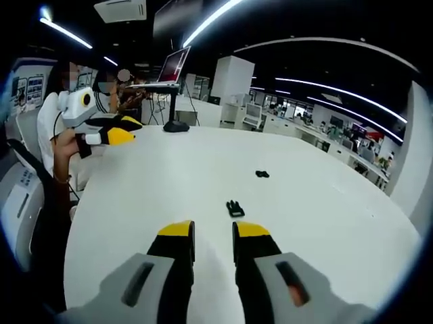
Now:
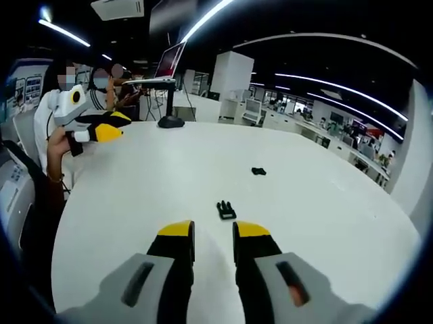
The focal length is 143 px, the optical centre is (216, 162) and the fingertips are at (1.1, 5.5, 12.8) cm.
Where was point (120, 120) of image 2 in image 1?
[131, 124]
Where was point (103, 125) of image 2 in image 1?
[115, 128]
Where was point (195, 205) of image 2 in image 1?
[199, 207]
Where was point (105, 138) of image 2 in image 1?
[116, 142]
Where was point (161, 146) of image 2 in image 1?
[167, 150]
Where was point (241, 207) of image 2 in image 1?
[248, 207]
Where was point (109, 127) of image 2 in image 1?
[121, 131]
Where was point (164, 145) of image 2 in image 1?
[169, 148]
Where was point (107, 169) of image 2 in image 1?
[116, 172]
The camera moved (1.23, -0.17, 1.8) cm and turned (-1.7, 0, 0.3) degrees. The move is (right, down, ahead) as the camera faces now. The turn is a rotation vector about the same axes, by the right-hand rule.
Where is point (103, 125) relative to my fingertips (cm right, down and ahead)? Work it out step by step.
In image 1: (115, 128)
Lens distortion: too large to triangulate
Depth by eye ~ 19.1 cm
Right of the camera ~ -20.0 cm
Down from the camera ~ -6.7 cm
Offset = (right, down, depth) - fingertips = (-20.0, -6.7, 19.1) - (1.1, 5.5, 12.8) = (-21.1, -12.2, 6.3) cm
Between the fingers? no
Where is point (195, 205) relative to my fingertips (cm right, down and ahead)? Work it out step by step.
In image 1: (199, 207)
Lens distortion: small
Corrected for the turn = (199, 207) rotated by (1.7, 0, -0.3) degrees = (199, 202)
Parallax in x = 199 - 195 = 4 px, too small to triangulate
Depth by eye ~ 18.6 cm
Right of the camera ~ -2.7 cm
Down from the camera ~ 5.8 cm
Offset = (right, down, depth) - fingertips = (-2.7, 5.8, 18.6) - (1.1, 5.5, 12.8) = (-3.8, 0.3, 5.8) cm
Between the fingers? no
